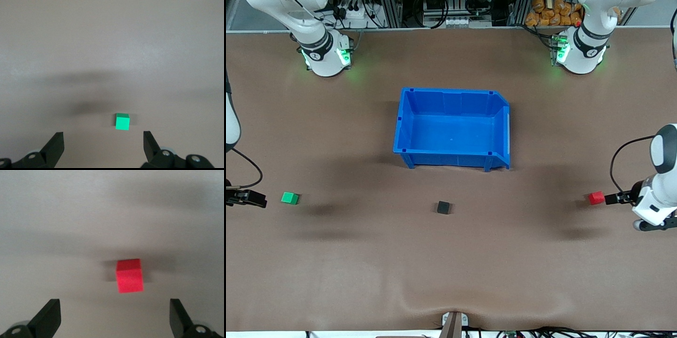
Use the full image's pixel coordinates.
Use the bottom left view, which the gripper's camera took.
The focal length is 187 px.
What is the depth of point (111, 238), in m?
0.265
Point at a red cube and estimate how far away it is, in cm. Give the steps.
Location: (129, 276)
Edges: (127, 259), (131, 292)
Size in pixels = √((131 - 127)² + (292 - 259)²) = 33 px
Real size ≈ 4.7 cm
Depth = focal length · real size / size in pixels = 187 · 4.7 / 33 = 26.6 cm
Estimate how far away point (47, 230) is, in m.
0.265
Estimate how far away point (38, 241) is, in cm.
27.1
